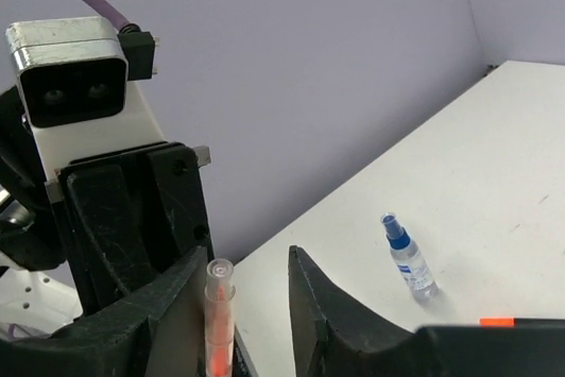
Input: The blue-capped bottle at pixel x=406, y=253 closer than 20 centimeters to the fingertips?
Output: Nope.
